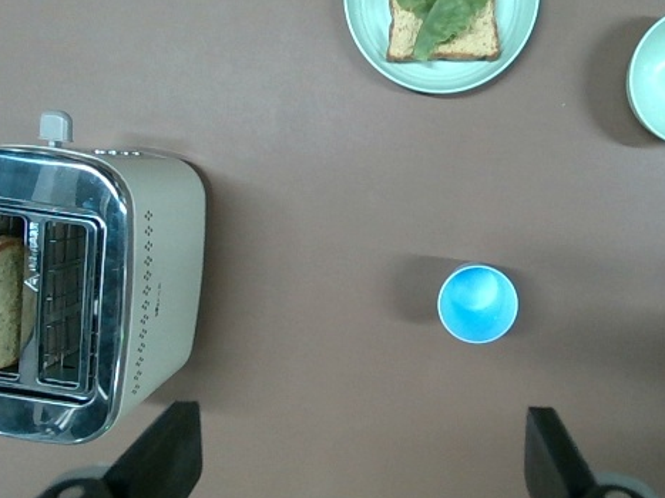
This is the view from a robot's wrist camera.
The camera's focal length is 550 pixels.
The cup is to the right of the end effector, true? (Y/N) Y
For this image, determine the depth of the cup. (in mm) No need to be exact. 601mm
